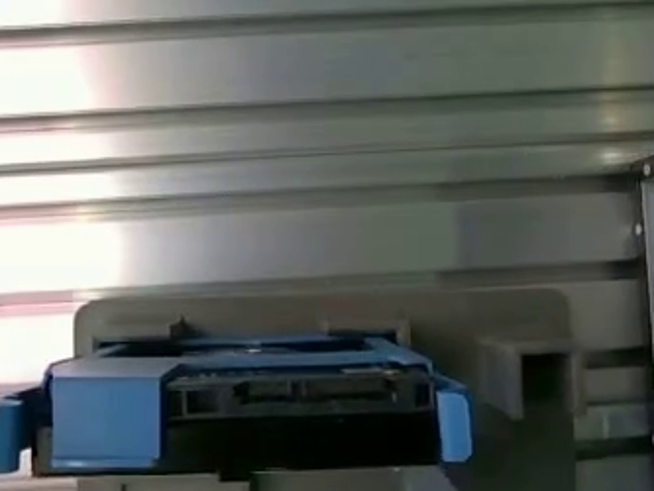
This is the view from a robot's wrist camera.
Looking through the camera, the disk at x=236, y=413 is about 190 mm away.
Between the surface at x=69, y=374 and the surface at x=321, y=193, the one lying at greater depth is the surface at x=321, y=193.
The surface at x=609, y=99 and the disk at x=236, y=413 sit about 252 mm from each other.
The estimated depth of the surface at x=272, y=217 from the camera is 347 mm.
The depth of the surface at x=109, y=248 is 342 mm.
